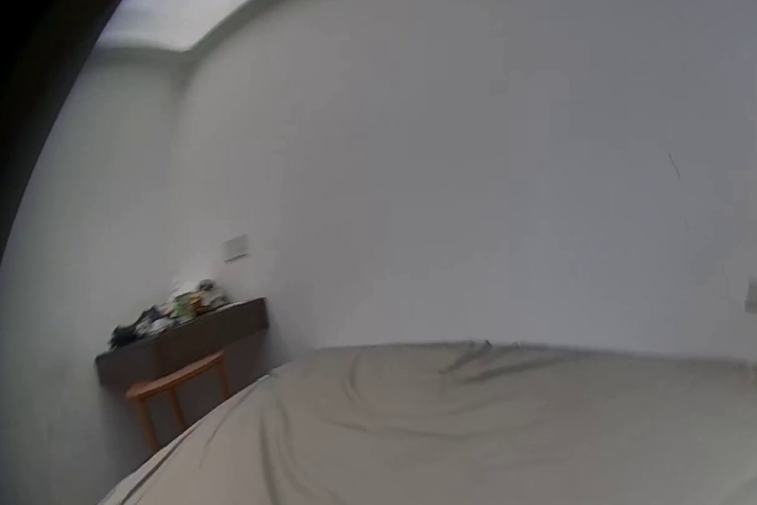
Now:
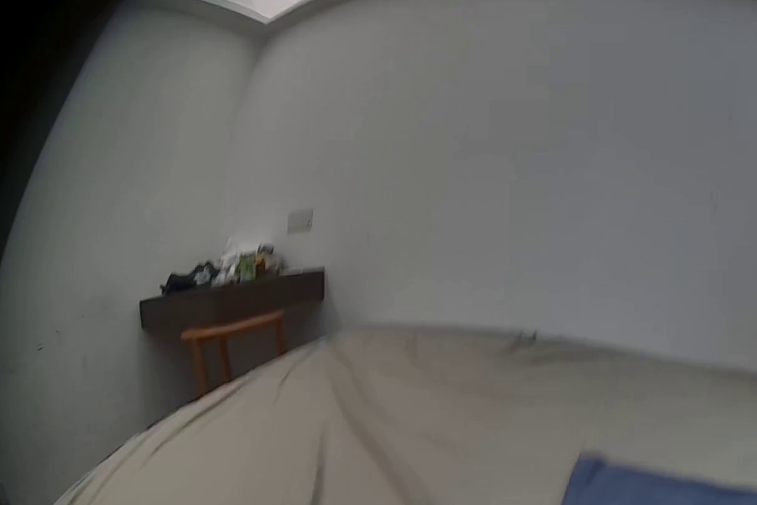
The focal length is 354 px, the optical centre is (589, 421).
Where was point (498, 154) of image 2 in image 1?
[428, 147]
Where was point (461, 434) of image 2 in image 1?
[376, 496]
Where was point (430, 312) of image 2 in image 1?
[376, 330]
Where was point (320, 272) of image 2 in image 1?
[260, 302]
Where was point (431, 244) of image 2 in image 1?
[368, 256]
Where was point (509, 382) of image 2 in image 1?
[446, 411]
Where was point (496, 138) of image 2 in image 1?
[425, 130]
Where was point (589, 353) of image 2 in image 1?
[548, 359]
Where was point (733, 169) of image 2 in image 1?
[696, 132]
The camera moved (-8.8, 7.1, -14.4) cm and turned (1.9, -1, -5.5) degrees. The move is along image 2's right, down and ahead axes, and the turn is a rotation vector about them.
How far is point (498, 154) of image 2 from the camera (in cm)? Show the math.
In image 1: (428, 147)
Lens distortion: too large to triangulate
Estimated depth ≈ 105.0 cm
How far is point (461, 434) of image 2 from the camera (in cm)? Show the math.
In image 1: (376, 496)
Lens distortion: too large to triangulate
Estimated depth ≈ 59.5 cm
